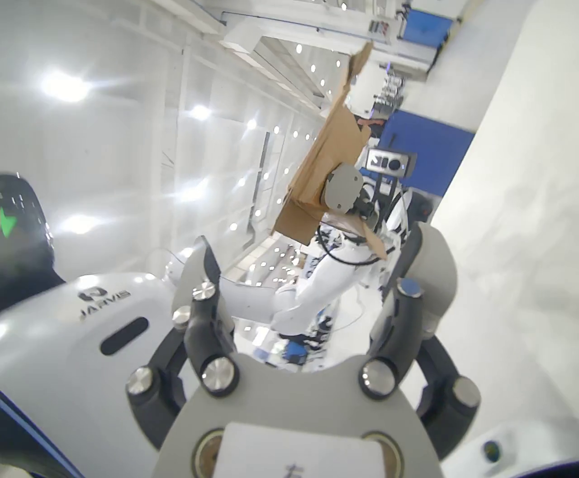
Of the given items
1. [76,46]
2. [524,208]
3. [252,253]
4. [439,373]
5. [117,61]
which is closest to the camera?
[439,373]

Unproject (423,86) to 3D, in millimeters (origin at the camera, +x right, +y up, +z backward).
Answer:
(3043, 3427, -5119)

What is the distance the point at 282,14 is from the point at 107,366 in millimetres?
5902

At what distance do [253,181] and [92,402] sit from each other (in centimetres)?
638.8

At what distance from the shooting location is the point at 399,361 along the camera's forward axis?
6.2 cm

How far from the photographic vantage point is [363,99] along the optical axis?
19.239 ft

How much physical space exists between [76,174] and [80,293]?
13.772 feet

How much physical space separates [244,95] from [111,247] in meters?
4.474

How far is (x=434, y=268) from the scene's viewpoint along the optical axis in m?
0.083

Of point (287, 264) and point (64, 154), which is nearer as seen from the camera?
point (64, 154)

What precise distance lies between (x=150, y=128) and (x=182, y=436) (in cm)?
493.2

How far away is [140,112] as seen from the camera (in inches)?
141.16

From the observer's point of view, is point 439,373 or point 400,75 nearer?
point 439,373

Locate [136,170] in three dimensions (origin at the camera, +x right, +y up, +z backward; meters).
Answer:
(-2.877, 1.065, -3.778)

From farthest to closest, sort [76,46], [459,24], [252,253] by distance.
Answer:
1. [252,253]
2. [459,24]
3. [76,46]

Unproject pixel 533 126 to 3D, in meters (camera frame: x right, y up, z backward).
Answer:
(0.406, 0.178, -0.351)

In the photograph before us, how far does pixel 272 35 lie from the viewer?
4.421 metres

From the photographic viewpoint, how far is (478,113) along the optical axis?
2146 mm

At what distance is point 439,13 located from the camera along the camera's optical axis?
12.611 ft

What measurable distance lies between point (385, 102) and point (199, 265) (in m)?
6.791

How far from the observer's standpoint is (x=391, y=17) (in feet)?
14.257

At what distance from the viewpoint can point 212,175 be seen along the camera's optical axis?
5.173 meters

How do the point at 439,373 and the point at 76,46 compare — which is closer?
the point at 439,373
